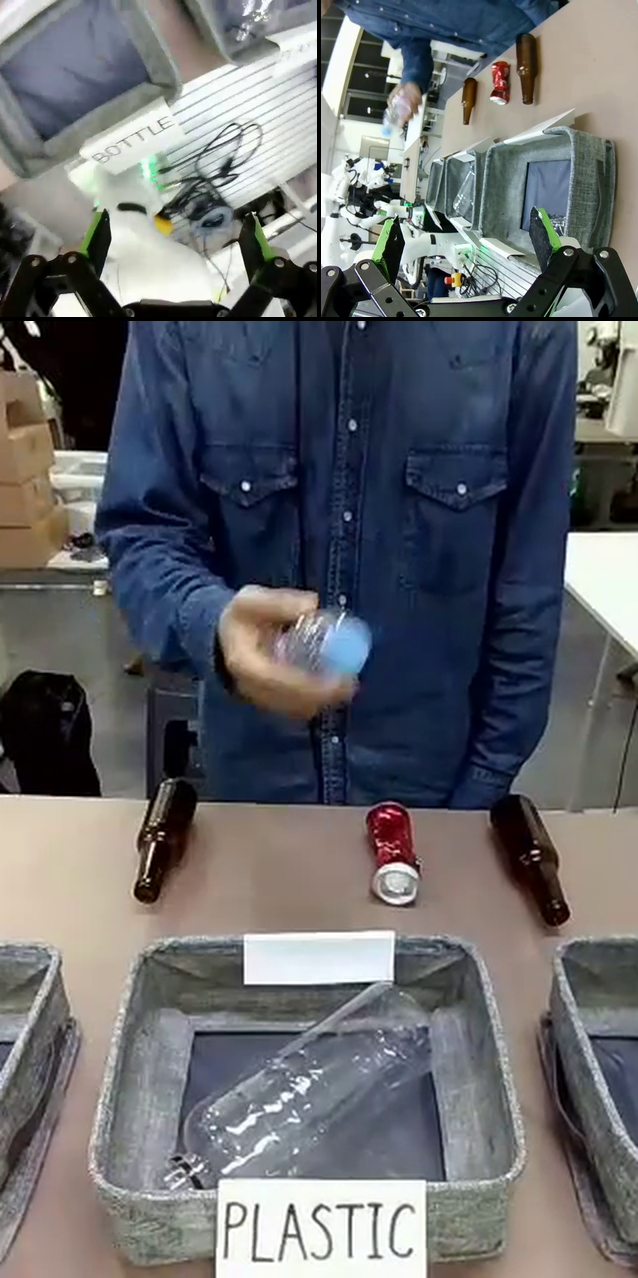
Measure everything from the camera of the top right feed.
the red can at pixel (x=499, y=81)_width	2.0 in.
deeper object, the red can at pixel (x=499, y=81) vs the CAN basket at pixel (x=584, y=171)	The red can.
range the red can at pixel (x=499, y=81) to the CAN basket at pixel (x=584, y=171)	18.5 in.
